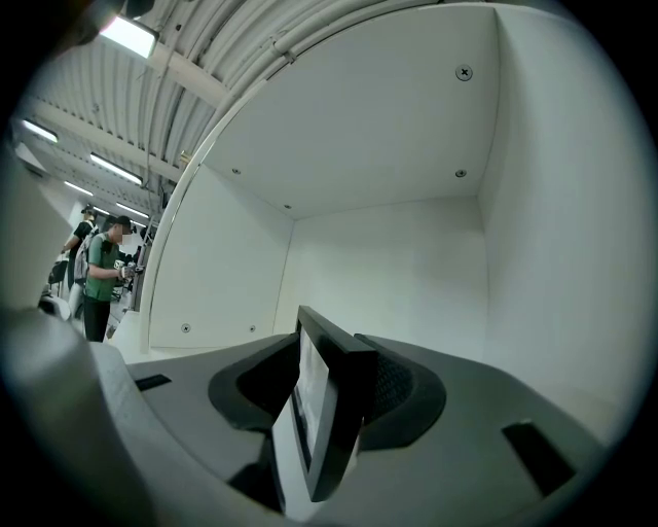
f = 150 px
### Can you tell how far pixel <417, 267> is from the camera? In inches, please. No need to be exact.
8 inches.

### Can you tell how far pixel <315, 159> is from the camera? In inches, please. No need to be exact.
7 inches.

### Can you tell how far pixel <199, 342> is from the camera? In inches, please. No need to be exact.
8 inches.

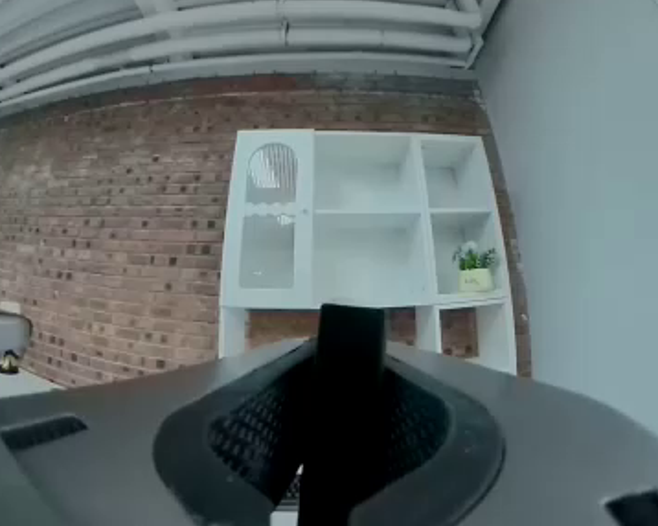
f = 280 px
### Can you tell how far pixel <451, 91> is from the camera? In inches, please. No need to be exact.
53 inches.

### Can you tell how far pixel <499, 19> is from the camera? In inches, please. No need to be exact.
39 inches.

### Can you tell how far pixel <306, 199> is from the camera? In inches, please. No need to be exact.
37 inches.

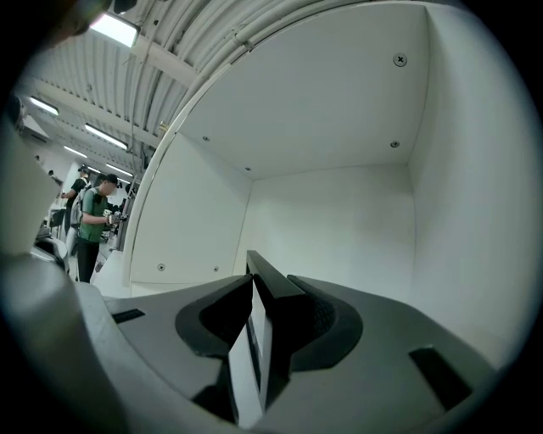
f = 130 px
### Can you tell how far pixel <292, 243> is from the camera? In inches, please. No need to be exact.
10 inches.

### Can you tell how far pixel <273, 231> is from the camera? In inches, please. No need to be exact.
11 inches.

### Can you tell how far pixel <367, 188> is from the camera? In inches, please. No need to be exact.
8 inches.

